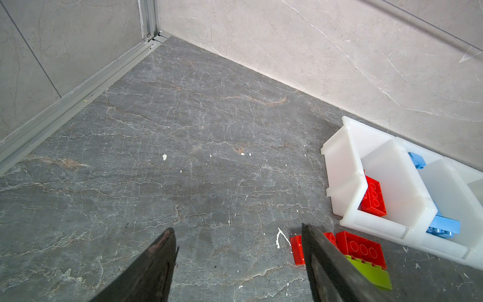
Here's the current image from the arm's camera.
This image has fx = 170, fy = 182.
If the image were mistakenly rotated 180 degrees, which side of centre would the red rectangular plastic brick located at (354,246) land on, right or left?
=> Left
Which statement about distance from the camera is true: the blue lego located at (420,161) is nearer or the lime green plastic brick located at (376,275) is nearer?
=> The lime green plastic brick is nearer
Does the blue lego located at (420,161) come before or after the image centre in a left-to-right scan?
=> After
